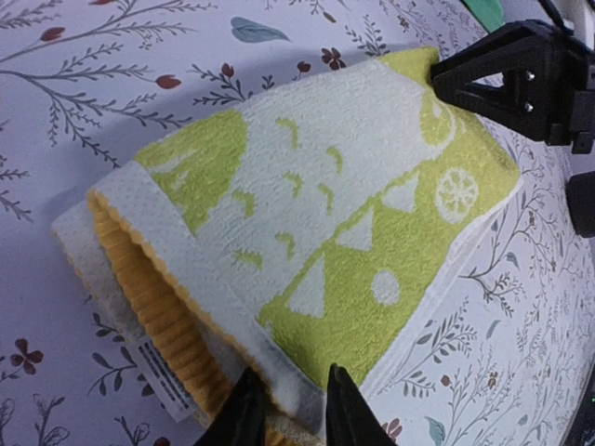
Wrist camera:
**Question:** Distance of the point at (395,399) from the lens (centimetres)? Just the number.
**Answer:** 13.4

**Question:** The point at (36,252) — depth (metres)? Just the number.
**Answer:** 0.081

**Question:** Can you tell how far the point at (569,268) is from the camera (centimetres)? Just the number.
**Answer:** 30.0

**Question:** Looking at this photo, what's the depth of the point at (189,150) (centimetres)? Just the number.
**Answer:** 8.7

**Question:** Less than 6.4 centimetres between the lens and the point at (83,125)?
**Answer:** no

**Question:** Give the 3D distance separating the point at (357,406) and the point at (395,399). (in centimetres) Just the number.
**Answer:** 8.6

